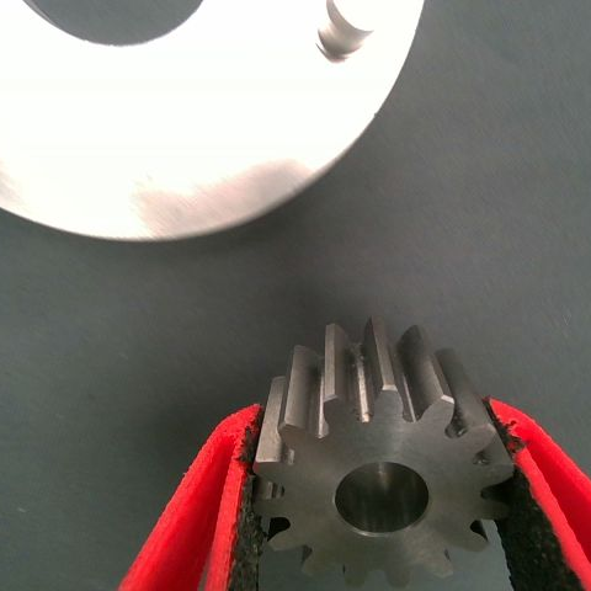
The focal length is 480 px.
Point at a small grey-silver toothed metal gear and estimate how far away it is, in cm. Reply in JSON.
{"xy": [381, 452], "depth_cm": 7.4}
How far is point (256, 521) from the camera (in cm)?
7.7
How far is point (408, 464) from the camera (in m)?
0.074
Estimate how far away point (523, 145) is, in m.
0.122
